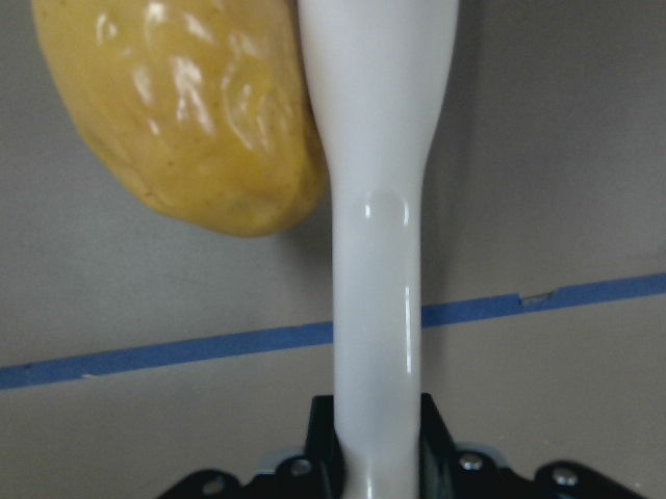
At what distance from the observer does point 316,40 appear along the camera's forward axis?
120mm

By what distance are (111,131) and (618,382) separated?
0.747 ft

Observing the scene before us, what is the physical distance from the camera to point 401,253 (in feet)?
0.403

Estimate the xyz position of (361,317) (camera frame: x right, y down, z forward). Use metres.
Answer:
(0.007, 0.017, 0.123)

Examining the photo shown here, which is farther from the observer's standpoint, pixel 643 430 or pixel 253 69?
pixel 643 430

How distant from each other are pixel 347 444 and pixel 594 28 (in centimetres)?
15.9

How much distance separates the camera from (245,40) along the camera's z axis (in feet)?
0.362

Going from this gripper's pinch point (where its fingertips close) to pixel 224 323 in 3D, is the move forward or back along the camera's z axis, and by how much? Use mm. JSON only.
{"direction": "forward", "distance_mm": 29}

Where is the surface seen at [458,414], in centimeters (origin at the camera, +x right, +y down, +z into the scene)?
(5.5, 7.3, 21.6)

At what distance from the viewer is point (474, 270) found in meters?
0.193

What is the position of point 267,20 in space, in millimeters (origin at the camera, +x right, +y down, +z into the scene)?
(-16, -55, 114)

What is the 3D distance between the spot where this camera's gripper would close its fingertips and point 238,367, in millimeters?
63

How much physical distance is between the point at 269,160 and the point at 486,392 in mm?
154

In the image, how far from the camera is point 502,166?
7.05 inches

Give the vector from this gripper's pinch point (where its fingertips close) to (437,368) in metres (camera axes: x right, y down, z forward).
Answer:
(0.032, -0.008, 0.046)

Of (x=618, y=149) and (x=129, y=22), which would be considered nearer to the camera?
(x=129, y=22)

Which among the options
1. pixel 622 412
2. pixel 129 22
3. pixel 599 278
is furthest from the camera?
pixel 622 412

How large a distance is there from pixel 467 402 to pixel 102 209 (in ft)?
0.554

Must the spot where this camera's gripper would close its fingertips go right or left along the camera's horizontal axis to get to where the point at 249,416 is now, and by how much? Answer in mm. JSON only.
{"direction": "left", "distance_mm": 48}

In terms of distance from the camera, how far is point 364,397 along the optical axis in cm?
12.2

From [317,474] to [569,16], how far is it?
164 mm

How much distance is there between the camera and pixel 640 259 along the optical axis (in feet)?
0.651

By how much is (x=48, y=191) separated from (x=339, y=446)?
0.421ft

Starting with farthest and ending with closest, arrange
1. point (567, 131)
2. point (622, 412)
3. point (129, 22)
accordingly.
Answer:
point (622, 412)
point (567, 131)
point (129, 22)

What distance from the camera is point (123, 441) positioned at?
203 millimetres

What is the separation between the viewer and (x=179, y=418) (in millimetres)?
202
